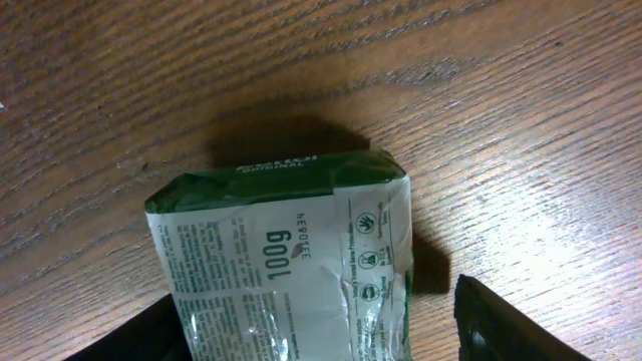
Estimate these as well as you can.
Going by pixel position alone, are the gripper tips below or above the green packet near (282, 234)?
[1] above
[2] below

2

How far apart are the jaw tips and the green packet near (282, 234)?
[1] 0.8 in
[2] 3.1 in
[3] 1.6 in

3

